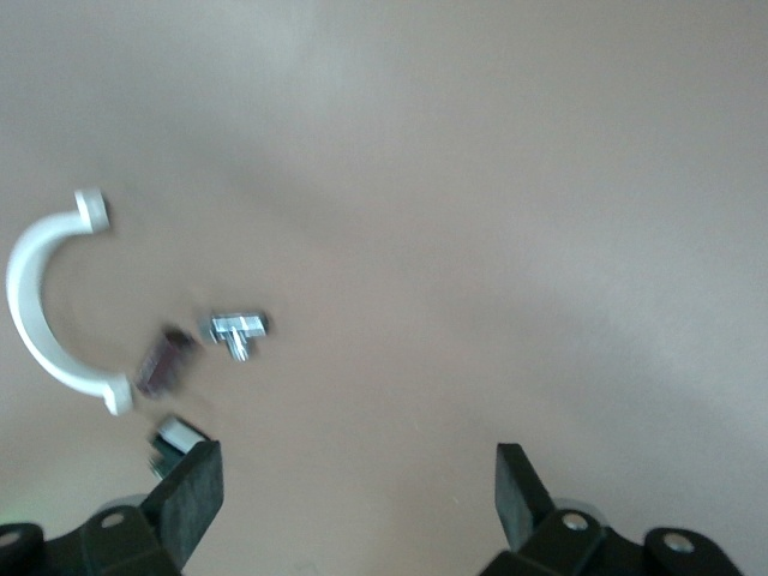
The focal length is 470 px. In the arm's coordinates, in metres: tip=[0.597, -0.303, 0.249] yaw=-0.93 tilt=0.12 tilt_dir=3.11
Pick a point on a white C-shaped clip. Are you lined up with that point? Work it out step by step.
White C-shaped clip: pixel (27, 303)
Going straight down, the gripper lands at: (397, 311)
Offset right in the image: about -0.344 m
Offset up in the image: about 0.012 m
Image right, in the arm's axes = (cos(yaw), sin(yaw)) = (cos(-0.93), sin(-0.93)) = (0.598, -0.802)
Image up, in the arm's axes = (-sin(yaw), cos(yaw)) = (0.802, 0.598)
Move = offset right * image right + offset up * image up = -0.344 * (0.598, -0.802) + 0.012 * (0.802, 0.598) = (-0.196, 0.283) m
Target = tip + move = (0.597, -0.303) + (-0.196, 0.283) = (0.401, -0.020) m
Distance to move = sqrt((-0.196)^2 + 0.283^2) = 0.344 m
Lined up (within 0.02 m)? 0.344 >= 0.02, so no
